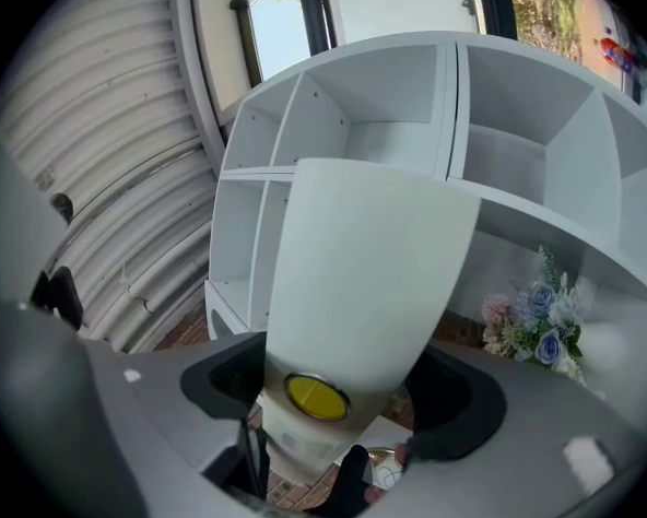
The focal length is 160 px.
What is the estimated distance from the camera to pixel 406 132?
347mm

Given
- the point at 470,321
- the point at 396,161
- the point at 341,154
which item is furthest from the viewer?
the point at 470,321

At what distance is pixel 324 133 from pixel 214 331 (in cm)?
77.8

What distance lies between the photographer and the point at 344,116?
392mm

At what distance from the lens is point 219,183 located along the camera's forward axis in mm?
478

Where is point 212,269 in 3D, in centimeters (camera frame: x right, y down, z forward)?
(-41.5, 4.0, 55.9)

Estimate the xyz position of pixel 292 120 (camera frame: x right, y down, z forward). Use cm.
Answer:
(-7.2, -29.6, 29.0)

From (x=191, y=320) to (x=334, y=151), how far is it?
1.363m

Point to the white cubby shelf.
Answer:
(530,143)

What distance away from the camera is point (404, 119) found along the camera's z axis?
33.1cm

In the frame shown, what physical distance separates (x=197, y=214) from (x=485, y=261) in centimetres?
191.1

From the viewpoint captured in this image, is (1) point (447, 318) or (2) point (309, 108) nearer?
(2) point (309, 108)

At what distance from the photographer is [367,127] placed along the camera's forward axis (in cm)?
40.3

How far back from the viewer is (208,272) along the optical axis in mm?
1098

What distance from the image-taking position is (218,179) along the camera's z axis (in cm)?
120.4

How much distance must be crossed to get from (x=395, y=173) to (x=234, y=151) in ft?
2.045

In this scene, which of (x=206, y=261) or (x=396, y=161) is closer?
(x=396, y=161)

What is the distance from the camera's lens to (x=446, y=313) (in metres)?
0.706
